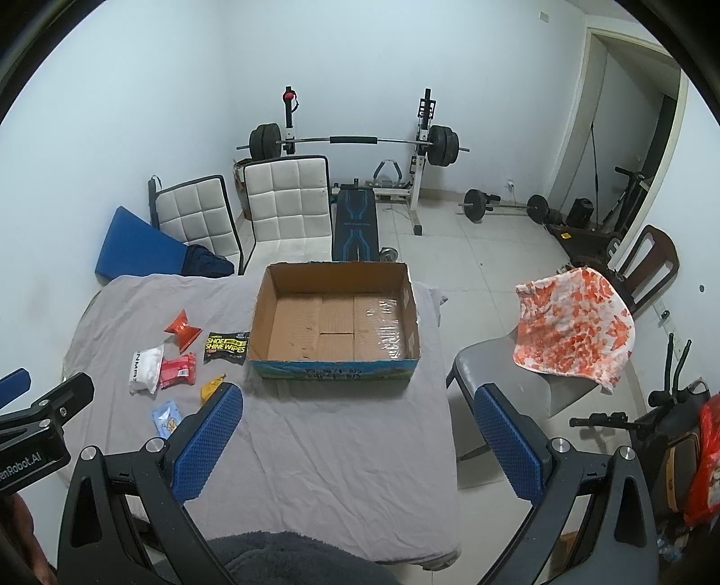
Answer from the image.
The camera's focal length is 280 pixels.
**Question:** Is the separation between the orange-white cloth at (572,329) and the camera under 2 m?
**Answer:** Yes

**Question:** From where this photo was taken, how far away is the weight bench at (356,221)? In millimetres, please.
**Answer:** Estimated at 1837 mm.

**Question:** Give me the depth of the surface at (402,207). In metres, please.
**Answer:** Depth: 2.293 m.

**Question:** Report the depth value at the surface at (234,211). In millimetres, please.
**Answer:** Roughly 2024 mm.

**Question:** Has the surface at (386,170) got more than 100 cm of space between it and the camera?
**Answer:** Yes

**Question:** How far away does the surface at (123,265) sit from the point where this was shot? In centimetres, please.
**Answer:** The surface at (123,265) sits about 78.7 cm away.

